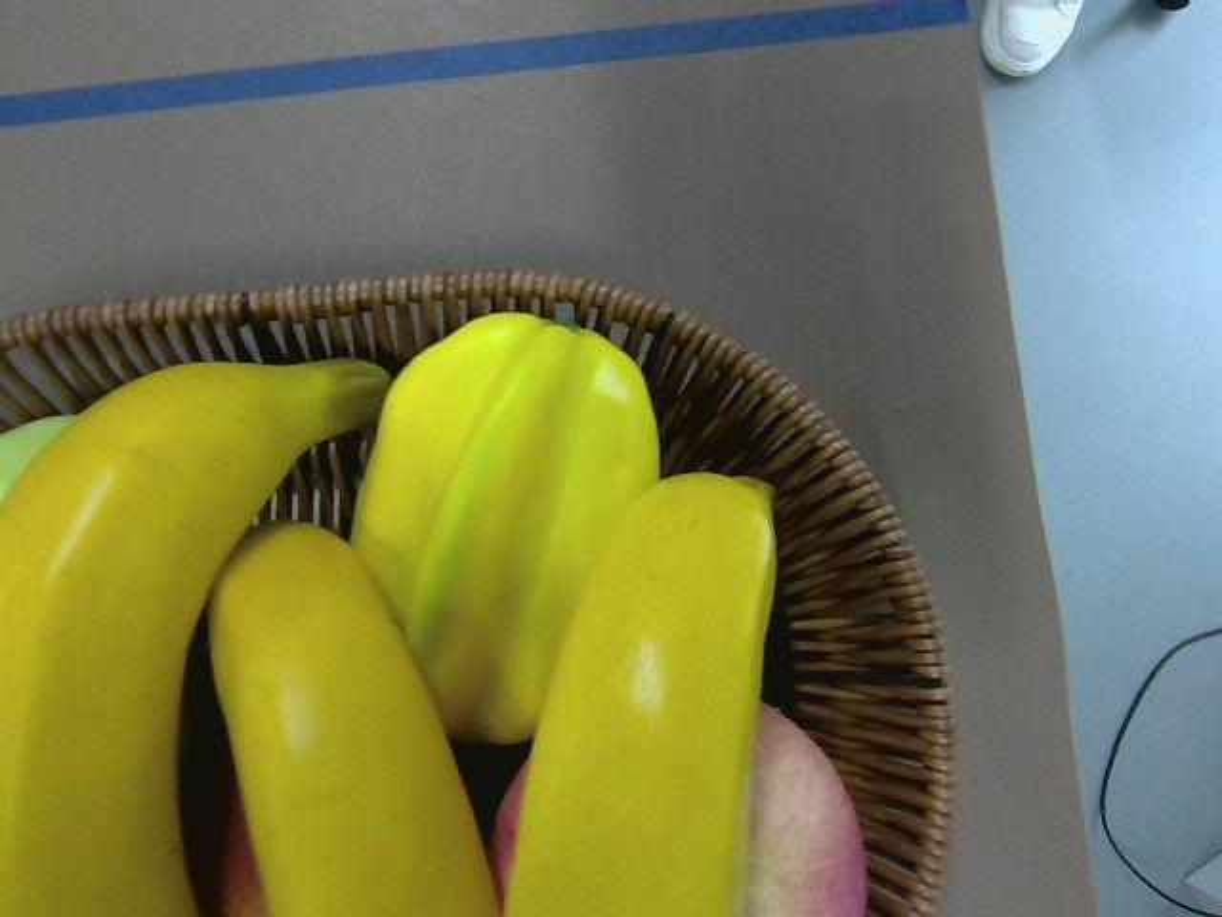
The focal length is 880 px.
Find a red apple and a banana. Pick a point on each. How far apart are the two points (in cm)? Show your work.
Red apple: at (804, 841), depth ≈ 17.3 cm
Banana: at (358, 810), depth ≈ 15.5 cm
Offset in the image plane ≈ 8.4 cm
Depth offset = 17.3 - 15.5 = 1.8 cm
Total distance = √(offset in the image plane² + depth offset²) = √(8.4² + 1.8²) = 8.6 cm
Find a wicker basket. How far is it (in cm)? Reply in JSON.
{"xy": [854, 667], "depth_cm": 22.5}
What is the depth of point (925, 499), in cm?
25.7
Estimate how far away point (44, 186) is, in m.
0.266
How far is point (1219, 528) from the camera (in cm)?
109.4
